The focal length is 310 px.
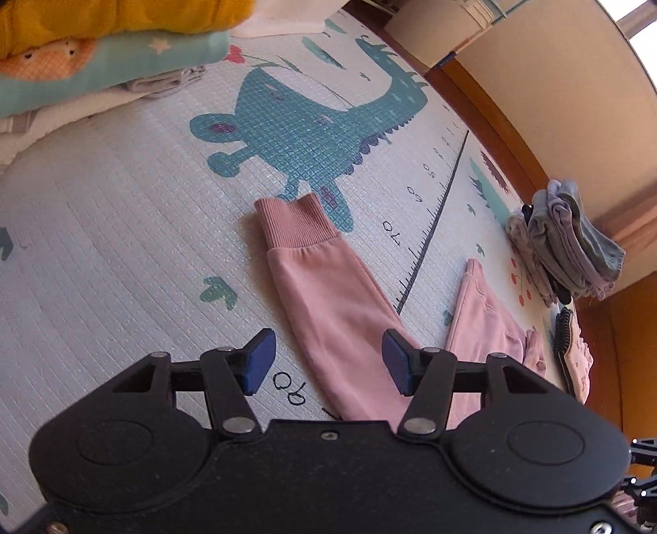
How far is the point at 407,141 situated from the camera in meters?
0.463

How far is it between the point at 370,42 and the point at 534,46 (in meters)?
0.952

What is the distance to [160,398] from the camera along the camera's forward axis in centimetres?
6.2

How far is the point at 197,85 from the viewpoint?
246 mm

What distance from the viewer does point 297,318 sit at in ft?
0.661

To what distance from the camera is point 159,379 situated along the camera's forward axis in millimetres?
72

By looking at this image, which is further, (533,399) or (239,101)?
(239,101)

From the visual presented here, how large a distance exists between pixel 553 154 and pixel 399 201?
4.609ft

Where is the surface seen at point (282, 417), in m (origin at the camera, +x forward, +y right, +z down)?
(0.173, -0.030, 0.096)

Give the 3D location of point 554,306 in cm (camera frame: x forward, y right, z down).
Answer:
(66.0, 60.6, 11.2)

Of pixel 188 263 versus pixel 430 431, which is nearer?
pixel 430 431

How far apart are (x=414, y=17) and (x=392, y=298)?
1.196 meters

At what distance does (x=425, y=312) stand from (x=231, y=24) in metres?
0.301

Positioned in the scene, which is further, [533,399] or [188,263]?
[188,263]

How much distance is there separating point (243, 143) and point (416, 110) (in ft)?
1.560

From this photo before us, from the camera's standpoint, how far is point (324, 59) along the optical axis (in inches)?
17.21

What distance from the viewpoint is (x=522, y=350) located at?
0.383m

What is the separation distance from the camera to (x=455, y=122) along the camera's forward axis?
759 millimetres

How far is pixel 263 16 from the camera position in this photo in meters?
0.343

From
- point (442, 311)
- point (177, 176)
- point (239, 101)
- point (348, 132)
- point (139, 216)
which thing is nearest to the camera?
point (139, 216)

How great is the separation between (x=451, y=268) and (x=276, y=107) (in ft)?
0.934

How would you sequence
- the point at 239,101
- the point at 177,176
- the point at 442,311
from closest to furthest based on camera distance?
the point at 177,176, the point at 239,101, the point at 442,311

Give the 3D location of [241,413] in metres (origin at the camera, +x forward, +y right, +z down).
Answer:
(0.062, -0.020, 0.034)
